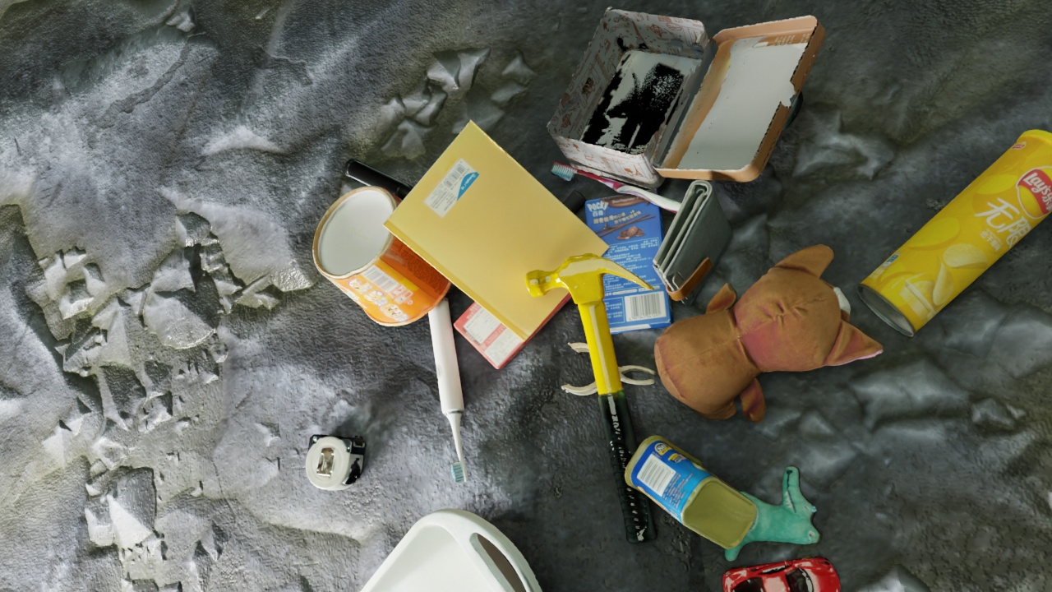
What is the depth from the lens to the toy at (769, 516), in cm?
73.4
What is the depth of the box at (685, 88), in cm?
80.7
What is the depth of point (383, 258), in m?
0.84
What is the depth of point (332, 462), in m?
0.89
